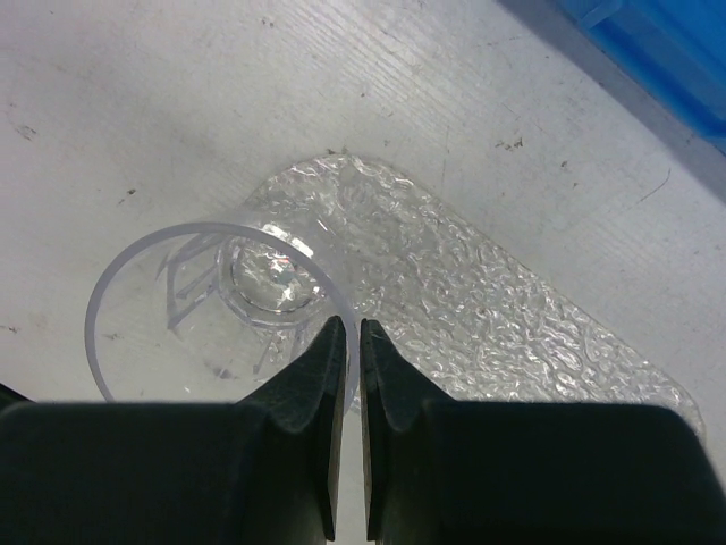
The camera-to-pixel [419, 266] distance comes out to 0.220 metres.
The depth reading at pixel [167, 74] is 0.194 metres.
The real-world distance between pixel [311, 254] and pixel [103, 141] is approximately 0.109 metres.
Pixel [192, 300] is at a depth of 0.244 metres.
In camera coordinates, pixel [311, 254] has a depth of 0.225 metres.
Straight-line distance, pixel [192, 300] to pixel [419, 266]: 0.124 metres.
